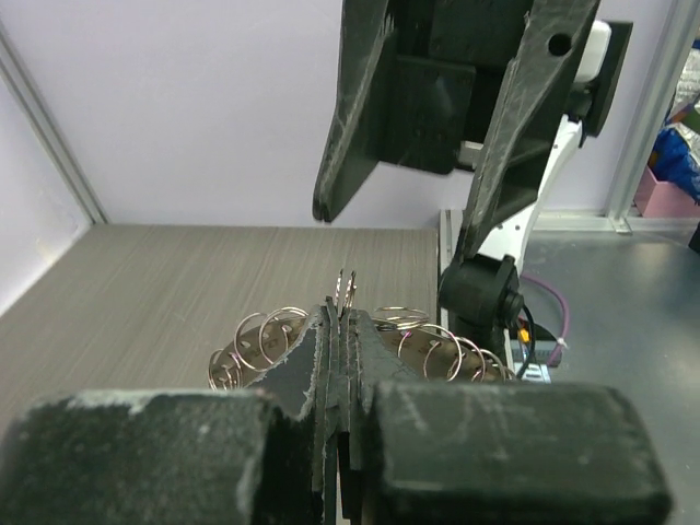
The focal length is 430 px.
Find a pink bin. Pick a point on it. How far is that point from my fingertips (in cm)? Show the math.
Where the fingertips would meet: at (341, 317), depth ~ 14.9 cm
Pink bin: at (657, 199), depth ~ 68.9 cm
Forward = object depth - fingertip depth = 68.9 - 14.9 = 54.0 cm
Right of the fingertips ~ 50.1 cm
Down from the fingertips ~ -12.4 cm
Straight-line distance = sqrt(forward**2 + right**2 + down**2) = sqrt(54.0**2 + 50.1**2 + (-12.4)**2) = 74.7 cm
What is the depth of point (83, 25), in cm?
66.3
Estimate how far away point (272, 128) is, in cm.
72.9
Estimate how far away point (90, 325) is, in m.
0.659
